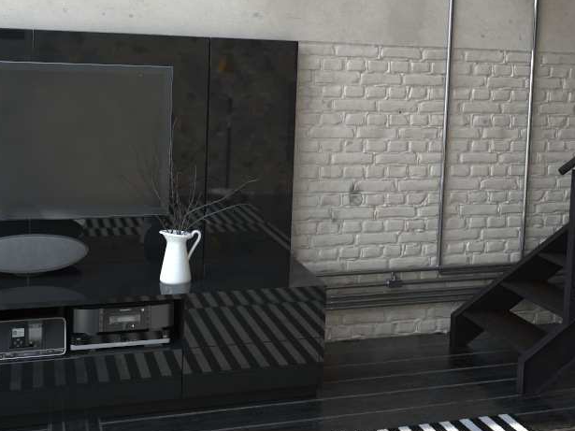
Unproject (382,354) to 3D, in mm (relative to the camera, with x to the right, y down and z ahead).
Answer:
(534, 769, 4736)

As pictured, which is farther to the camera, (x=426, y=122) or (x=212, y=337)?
(x=426, y=122)

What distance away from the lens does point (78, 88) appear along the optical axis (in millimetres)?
4056

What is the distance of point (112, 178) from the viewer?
165 inches

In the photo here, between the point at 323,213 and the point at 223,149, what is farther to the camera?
the point at 323,213

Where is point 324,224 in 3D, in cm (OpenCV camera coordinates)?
(21, 5, 475)

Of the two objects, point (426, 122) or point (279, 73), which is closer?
point (279, 73)

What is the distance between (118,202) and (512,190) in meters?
2.40

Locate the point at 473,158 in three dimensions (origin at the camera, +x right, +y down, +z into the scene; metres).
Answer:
(1.12, -0.34, 4.95)

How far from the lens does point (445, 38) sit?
474cm

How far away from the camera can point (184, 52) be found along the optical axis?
423 cm

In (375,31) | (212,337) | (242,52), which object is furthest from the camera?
(375,31)

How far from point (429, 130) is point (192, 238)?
1525mm

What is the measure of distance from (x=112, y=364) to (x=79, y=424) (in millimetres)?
285

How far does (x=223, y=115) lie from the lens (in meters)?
4.36

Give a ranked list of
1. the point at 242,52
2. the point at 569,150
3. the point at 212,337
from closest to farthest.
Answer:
the point at 212,337 → the point at 242,52 → the point at 569,150

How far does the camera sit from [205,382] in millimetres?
3976

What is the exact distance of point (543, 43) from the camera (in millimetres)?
4935

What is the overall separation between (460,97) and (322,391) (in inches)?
73.9

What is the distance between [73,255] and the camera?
159 inches

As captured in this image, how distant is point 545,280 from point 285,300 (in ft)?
5.93

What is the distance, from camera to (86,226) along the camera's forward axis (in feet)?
14.0

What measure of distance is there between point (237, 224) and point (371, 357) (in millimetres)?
1053
